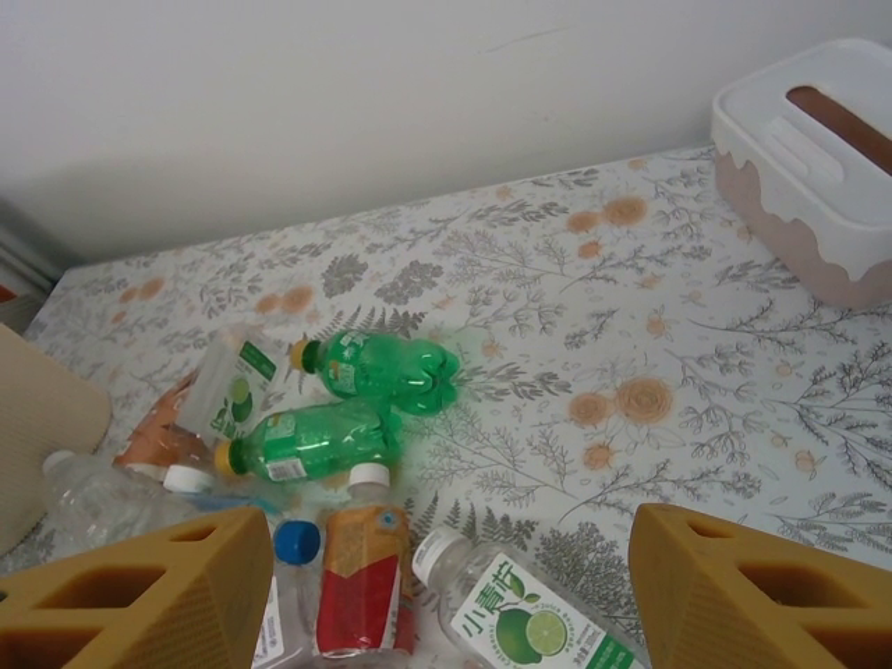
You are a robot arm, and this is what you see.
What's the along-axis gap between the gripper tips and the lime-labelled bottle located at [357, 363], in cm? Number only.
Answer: 32.2
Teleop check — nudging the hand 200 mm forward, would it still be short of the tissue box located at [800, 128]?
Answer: yes
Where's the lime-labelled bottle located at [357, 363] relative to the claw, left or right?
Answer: left
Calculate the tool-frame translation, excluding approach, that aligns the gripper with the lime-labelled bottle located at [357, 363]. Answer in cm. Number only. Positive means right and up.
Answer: -7.4, -14.8
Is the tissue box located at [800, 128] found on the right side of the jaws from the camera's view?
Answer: yes
